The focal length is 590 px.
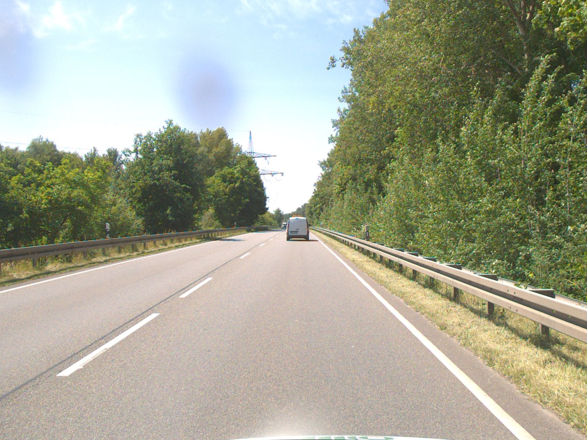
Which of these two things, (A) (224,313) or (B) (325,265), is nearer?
(A) (224,313)

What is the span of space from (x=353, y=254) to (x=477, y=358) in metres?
18.8

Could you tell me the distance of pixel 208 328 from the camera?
329 inches

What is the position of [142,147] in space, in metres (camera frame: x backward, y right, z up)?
(-46.57, -11.76, 5.41)

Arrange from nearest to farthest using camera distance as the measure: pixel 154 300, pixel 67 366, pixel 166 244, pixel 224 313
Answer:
pixel 67 366
pixel 224 313
pixel 154 300
pixel 166 244

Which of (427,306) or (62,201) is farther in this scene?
(62,201)

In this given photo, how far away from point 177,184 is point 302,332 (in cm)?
3779

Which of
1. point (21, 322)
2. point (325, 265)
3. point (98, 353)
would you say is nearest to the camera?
point (98, 353)

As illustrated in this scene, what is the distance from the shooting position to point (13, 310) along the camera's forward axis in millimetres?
10046

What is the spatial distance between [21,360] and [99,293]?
5967 millimetres

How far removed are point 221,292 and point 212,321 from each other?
3.55 metres

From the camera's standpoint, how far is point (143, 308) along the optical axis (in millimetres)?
10173

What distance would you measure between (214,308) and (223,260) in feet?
38.6

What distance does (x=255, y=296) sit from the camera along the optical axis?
12029mm

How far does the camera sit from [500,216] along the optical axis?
16019mm

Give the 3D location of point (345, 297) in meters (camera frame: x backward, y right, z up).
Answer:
(-11.82, 1.03, -1.47)

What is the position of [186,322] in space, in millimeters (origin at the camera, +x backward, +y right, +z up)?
(-8865, -1593, -1450)

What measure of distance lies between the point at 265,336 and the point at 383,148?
3644 cm

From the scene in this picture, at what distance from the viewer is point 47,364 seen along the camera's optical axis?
6280mm

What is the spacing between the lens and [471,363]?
21.0ft

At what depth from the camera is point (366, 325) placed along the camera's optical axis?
8534 millimetres

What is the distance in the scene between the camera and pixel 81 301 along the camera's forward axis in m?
11.0

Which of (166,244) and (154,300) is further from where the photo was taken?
(166,244)
